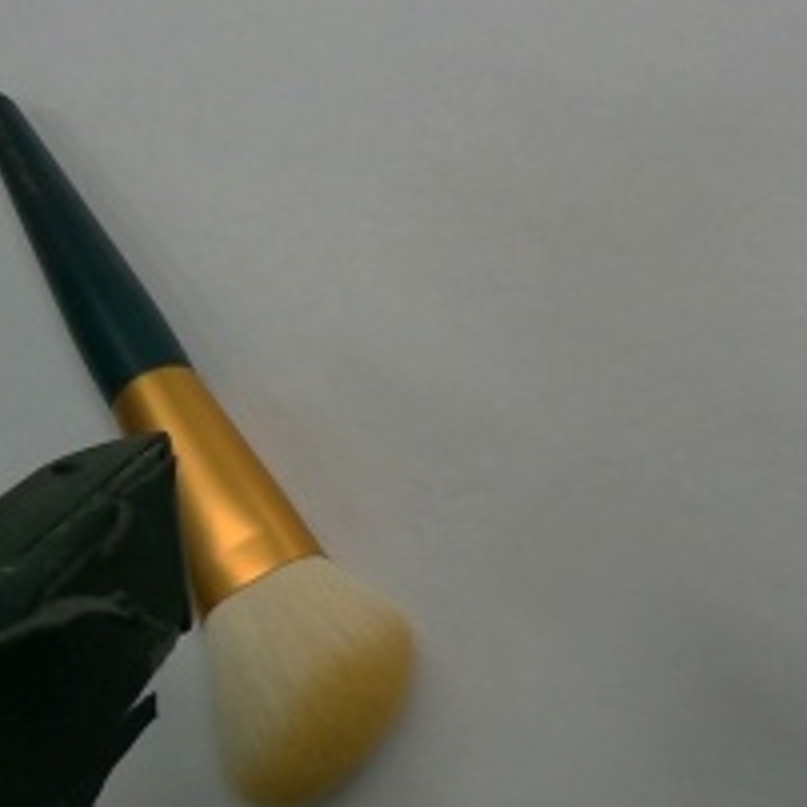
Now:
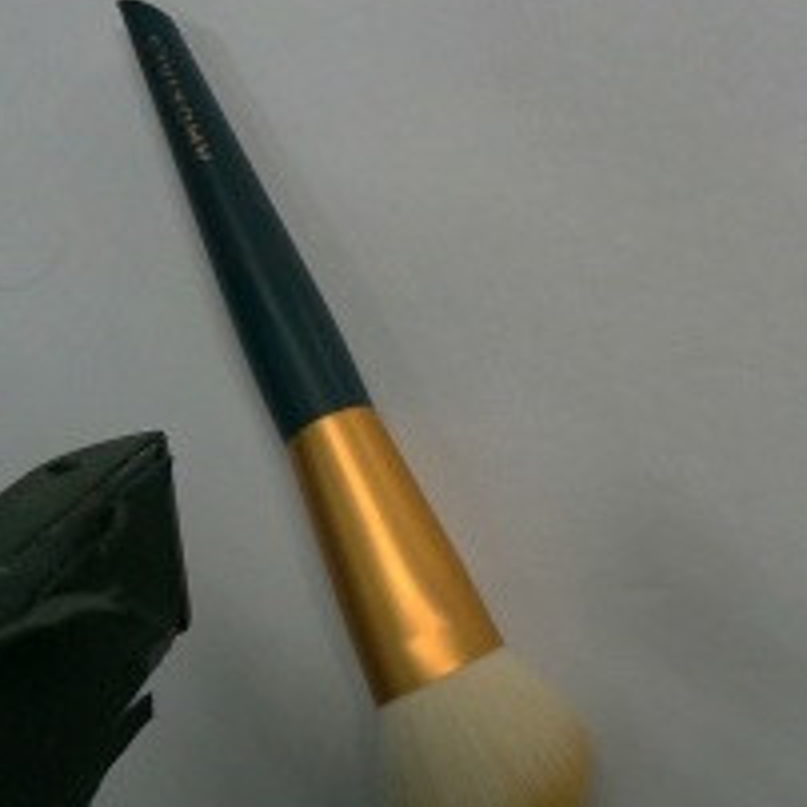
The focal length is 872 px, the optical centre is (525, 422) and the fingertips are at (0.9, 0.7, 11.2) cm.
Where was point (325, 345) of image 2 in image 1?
[143, 322]
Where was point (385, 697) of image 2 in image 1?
[206, 609]
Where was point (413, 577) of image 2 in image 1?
[225, 496]
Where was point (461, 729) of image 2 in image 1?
[272, 617]
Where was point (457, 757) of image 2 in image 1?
[266, 642]
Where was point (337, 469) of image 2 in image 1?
[151, 416]
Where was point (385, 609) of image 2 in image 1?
[198, 528]
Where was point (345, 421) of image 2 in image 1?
[158, 377]
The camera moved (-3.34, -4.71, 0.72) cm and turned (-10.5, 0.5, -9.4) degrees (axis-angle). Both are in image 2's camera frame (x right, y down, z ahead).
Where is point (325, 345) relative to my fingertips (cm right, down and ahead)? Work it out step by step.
In image 1: (143, 322)
Lens distortion: small
Corrected for the turn = (143, 322) rotated by (10.5, -0.5, 9.4) degrees = (152, 89)
Parallax in y = 89 - 345 = -256 px
Pixels from centre = 89 - 422 = -333 px
Depth = (focal length * move down - pixels from centre * move ahead) / parallax = (872 * (-4.71) - (-333) * 0.72) / (-256) = (-4107.12 - (-239.76)) / (-256) = -3867.36 / (-256) = 15.1 cm
Right of the camera = (x - centre x) * depth / focal length = (325 - 525) * 15.1 / 872 = -3.5 cm
Down from the camera = (y - centre y) * depth / focal length = (345 - 422) * 15.1 / 872 = -1.3 cm
Offset = (right, down, depth) - fingertips = (-3.5, -1.3, 15.1) - (0.9, 0.7, 11.2) = (-4.4, -2.0, 3.9) cm
Would closing now pinch that exact spot? no
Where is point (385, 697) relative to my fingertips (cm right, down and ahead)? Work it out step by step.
In image 1: (206, 609)
Lens distortion: small
Corrected for the turn = (206, 609) rotated by (10.5, -0.5, 9.4) degrees = (190, 393)
Parallax in y = 393 - 697 = -304 px
Pixels from centre = 393 - 422 = -29 px
Depth = (focal length * move down - pixels from centre * move ahead) / parallax = (872 * (-4.71) - (-29) * 0.72) / (-304) = (-4107.12 - (-20.88)) / (-304) = -4086.24 / (-304) = 13.4 cm
Right of the camera = (x - centre x) * depth / focal length = (385 - 525) * 13.4 / 872 = -2.2 cm
Down from the camera = (y - centre y) * depth / focal length = (697 - 422) * 13.4 / 872 = 4.2 cm
Offset = (right, down, depth) - fingertips = (-2.2, 4.2, 13.4) - (0.9, 0.7, 11.2) = (-3.1, 3.5, 2.2) cm
Would closing now pinch that exact spot? no
